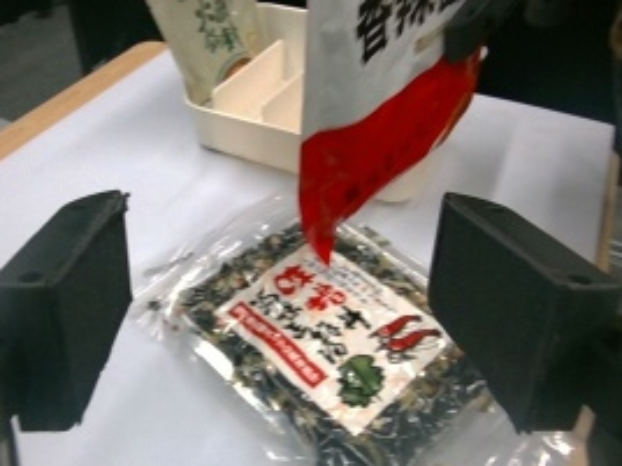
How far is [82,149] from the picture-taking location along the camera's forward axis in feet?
1.562

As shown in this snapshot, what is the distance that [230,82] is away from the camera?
45.4 centimetres

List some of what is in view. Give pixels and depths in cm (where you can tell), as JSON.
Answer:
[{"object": "white divided tray", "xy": [258, 112]}, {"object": "packet", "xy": [328, 344], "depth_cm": 31.0}]

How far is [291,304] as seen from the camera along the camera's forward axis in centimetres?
33.0

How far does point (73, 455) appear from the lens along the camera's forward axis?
263 millimetres

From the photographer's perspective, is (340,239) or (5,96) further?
(5,96)

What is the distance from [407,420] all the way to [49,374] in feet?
0.794

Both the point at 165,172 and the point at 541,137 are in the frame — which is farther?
the point at 541,137

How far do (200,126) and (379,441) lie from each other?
312 millimetres

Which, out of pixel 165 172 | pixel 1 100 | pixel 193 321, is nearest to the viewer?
pixel 193 321

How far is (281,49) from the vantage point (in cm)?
51.2

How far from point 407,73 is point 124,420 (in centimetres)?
23.9

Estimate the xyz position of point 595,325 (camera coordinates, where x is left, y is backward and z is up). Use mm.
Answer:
(-43, -81, -14)

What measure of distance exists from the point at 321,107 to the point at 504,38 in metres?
0.493

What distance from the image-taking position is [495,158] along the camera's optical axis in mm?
488

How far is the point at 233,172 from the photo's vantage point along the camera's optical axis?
1.500ft

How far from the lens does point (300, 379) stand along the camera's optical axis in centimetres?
29.2

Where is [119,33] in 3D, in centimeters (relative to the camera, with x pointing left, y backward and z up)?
(54.7, -139.9, 57.1)
